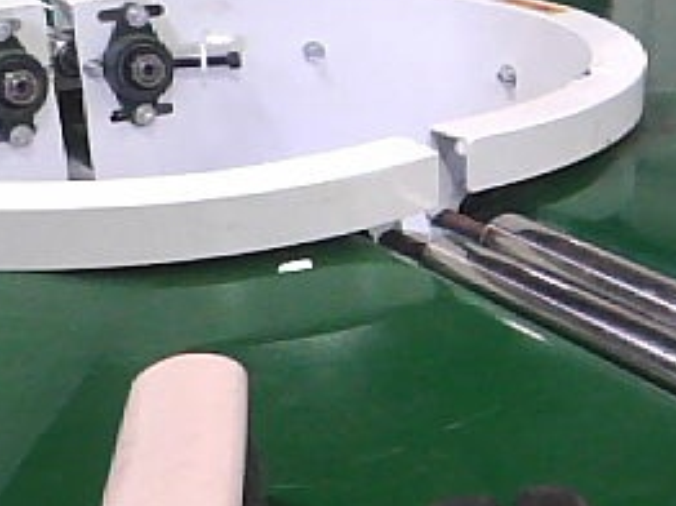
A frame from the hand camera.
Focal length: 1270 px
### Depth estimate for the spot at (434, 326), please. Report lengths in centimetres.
57.7

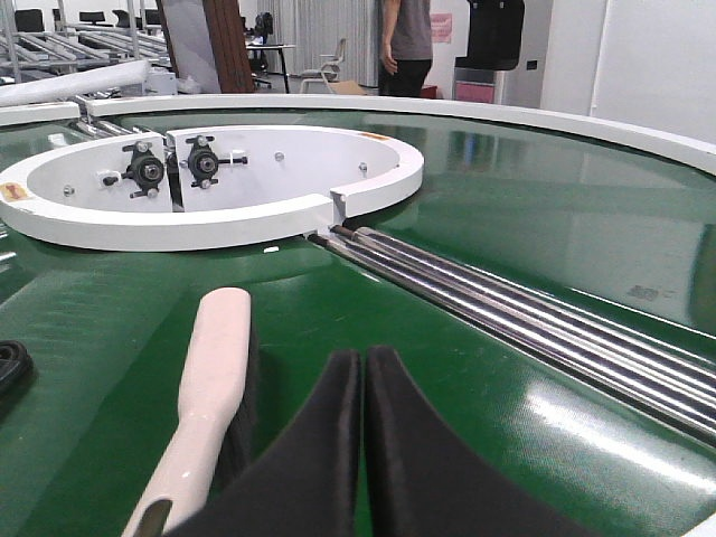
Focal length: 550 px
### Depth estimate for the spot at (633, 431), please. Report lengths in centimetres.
36.2

